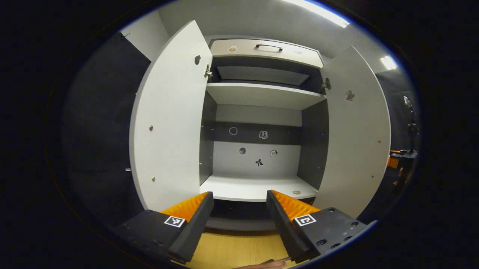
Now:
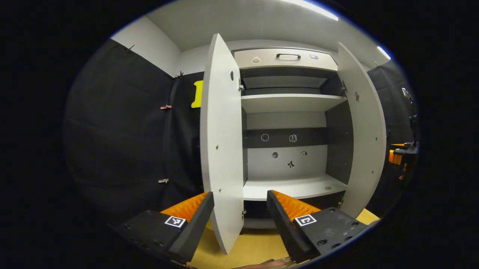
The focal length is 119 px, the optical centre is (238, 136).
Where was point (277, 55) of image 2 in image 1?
[257, 45]
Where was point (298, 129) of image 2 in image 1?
[270, 126]
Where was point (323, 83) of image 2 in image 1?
[304, 80]
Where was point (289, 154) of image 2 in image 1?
[257, 151]
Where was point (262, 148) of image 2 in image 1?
[229, 142]
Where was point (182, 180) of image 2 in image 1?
hidden
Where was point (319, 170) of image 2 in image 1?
[289, 171]
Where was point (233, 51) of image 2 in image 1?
[213, 40]
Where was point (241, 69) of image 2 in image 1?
[214, 57]
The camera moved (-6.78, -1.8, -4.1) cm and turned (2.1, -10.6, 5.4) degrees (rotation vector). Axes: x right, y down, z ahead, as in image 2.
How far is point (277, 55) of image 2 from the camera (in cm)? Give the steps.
Match in image 1: (257, 45)
Lens distortion: too large to triangulate
Depth ≈ 41.5 cm
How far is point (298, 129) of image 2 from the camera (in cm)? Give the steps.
Match in image 1: (270, 126)
Lens distortion: too large to triangulate
Depth ≈ 65.5 cm
